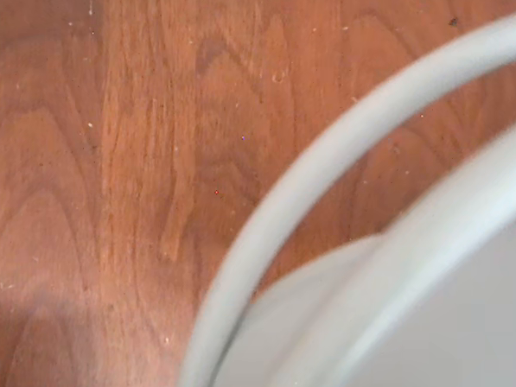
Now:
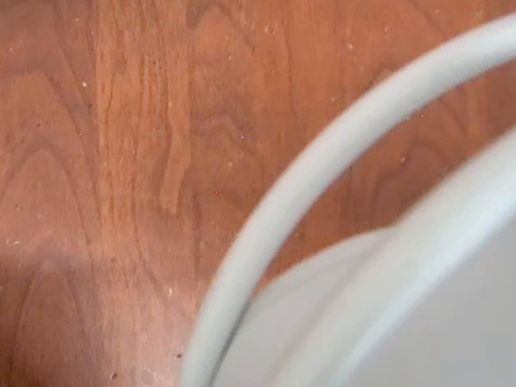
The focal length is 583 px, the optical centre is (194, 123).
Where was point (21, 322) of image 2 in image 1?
[10, 371]
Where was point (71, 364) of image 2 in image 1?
out of view
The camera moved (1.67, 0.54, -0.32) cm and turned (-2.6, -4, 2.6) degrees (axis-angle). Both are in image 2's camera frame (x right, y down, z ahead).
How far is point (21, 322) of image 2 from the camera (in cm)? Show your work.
Same point in image 1: (10, 371)
Lens distortion: small, but non-square pixels can throw off triangulation
Estimated depth ~ 20.6 cm
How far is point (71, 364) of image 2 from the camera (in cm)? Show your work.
Same point in image 1: out of view, so can't triangulate
Estimated depth ~ 21.0 cm
